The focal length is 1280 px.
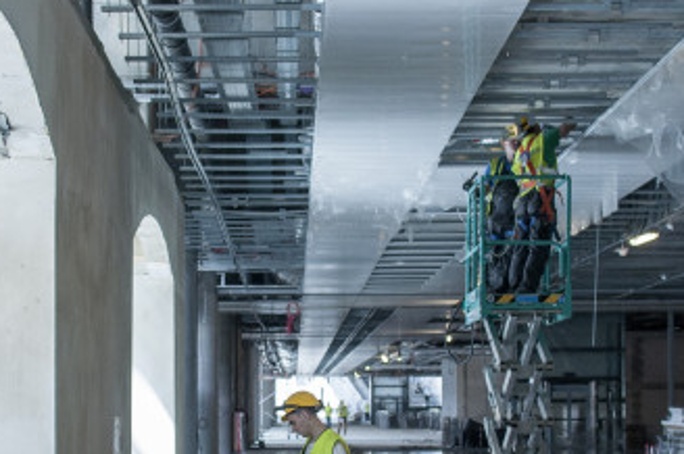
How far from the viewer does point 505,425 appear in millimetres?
12188

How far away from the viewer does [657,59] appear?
35.7ft

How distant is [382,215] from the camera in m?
16.6

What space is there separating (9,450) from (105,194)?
9.16ft

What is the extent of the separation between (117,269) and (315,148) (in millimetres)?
2959

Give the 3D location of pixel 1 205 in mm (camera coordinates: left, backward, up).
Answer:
(2195, -8200, 141)

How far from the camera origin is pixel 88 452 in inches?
368

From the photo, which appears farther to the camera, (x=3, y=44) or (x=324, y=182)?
(x=324, y=182)

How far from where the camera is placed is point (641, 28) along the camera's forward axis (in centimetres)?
1050

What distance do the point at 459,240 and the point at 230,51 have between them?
10.1m

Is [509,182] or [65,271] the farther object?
[509,182]

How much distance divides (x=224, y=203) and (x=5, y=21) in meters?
11.3

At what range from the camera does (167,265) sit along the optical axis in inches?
628

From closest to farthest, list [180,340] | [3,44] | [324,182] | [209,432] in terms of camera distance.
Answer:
[3,44]
[324,182]
[180,340]
[209,432]

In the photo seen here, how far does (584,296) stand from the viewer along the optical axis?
32971 mm

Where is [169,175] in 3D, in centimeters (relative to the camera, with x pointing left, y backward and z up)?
(207, -1543, 61)

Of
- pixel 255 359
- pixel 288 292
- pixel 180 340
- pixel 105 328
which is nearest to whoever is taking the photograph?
pixel 105 328

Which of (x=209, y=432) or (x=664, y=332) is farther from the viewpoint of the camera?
(x=664, y=332)

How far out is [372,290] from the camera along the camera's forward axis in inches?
1111

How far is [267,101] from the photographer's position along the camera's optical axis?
39.6ft

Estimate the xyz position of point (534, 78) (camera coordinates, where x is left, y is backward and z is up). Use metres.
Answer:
(-1.76, -11.98, 1.36)

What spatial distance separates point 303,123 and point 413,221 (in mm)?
5162

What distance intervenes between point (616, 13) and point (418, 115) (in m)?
2.42
